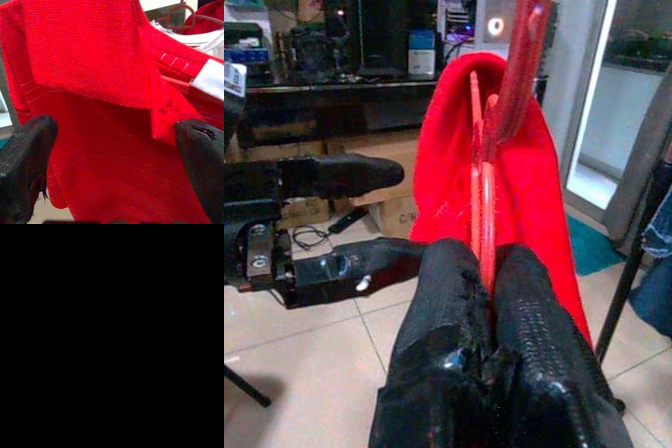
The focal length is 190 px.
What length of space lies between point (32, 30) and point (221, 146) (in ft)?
0.334

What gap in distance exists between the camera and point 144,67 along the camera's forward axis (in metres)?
0.091

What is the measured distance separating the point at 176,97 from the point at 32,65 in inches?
3.18

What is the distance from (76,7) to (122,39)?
2.7 cm

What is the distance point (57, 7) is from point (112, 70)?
0.041m

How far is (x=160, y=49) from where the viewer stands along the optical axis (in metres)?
0.114

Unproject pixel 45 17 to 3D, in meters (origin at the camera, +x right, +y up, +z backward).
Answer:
(-0.033, 0.047, -0.092)

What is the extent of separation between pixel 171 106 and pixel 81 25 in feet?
0.201

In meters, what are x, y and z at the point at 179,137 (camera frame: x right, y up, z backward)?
(0.033, -0.013, -0.095)

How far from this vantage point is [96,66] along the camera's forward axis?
92mm

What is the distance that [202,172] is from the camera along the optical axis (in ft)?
0.258

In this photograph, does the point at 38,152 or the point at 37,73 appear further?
the point at 37,73

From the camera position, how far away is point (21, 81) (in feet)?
0.417

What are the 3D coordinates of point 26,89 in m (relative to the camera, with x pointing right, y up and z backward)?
(-0.060, 0.016, -0.130)

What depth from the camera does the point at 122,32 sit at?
86 millimetres

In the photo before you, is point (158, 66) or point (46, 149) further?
point (158, 66)

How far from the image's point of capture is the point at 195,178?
0.083 m

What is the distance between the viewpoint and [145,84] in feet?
0.305

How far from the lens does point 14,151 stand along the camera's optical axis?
0.209 feet
